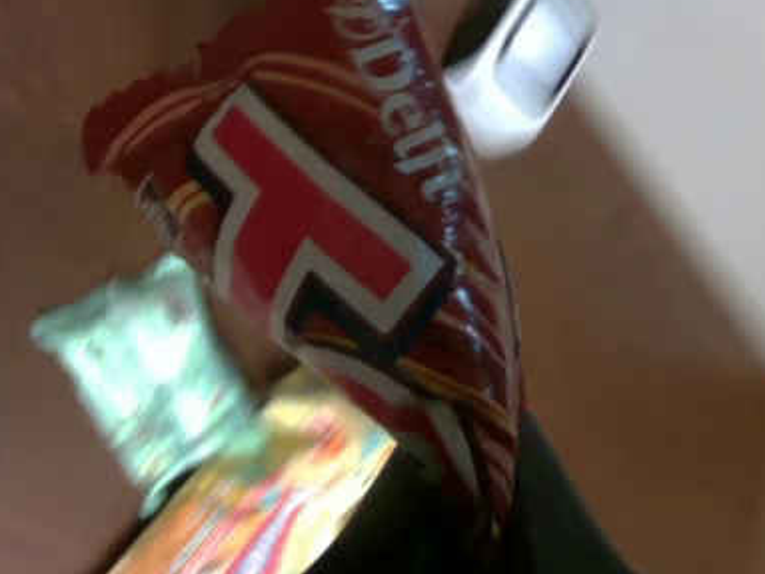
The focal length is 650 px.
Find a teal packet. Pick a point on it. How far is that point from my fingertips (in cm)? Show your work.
Where the fingertips would meet: pixel (455, 446), depth: about 9.5 cm
Teal packet: pixel (130, 339), depth: about 35.8 cm
Forward = object depth - fingertip depth = 35.8 - 9.5 = 26.3 cm
Right of the fingertips: about -18.3 cm
Down from the fingertips: about 3.4 cm
Total distance = sqrt(forward^2 + right^2 + down^2) = sqrt(26.3^2 + (-18.3)^2 + 3.4^2) = 32.2 cm
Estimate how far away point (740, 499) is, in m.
0.868
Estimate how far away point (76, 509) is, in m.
0.336
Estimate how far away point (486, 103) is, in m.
0.519
